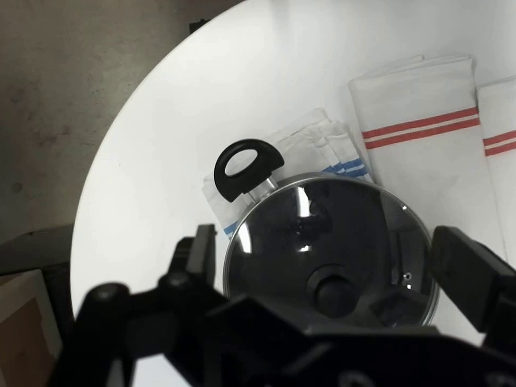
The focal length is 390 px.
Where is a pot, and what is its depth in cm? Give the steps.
Position in the image: (329, 249)
Edge pixels: (242, 218), (437, 295)
Span in pixels = √((437 − 242)² + (295 − 218)²) = 210 px
Physical span ≈ 24.5 cm
Depth = focal length × physical span ÷ span in pixels = 390 × 24.5 ÷ 210 = 45.5 cm
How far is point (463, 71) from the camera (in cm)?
52.0
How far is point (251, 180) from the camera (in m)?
0.460
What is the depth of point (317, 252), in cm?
45.3
